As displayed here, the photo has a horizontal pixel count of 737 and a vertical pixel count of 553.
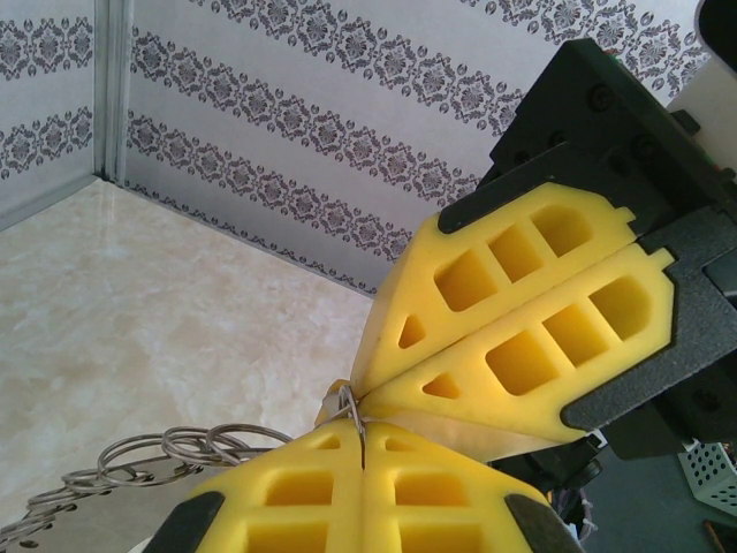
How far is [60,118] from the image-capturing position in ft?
2.222

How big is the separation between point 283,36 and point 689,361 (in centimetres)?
68.9

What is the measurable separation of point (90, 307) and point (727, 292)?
622 millimetres

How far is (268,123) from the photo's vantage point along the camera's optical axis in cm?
71.9

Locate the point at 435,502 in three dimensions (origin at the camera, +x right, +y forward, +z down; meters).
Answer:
(0.012, 0.075, 0.037)

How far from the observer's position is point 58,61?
2.067 ft

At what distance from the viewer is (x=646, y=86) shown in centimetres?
58.0

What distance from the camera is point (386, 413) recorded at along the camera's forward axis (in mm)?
89

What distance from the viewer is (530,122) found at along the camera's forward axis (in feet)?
0.414

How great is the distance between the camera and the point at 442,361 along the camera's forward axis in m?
0.086

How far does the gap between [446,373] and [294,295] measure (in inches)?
24.85

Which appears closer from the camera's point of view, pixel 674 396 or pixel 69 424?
pixel 674 396

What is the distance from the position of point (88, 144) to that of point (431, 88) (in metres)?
0.573

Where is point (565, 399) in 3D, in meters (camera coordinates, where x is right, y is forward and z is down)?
(0.038, 0.083, 0.022)

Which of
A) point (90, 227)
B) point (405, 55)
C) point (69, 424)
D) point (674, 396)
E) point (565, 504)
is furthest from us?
point (90, 227)

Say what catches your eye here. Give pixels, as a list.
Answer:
- key (331, 402)
- grey keyring (173, 449)

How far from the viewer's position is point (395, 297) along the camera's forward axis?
0.090m

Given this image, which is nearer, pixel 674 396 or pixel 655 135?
pixel 655 135
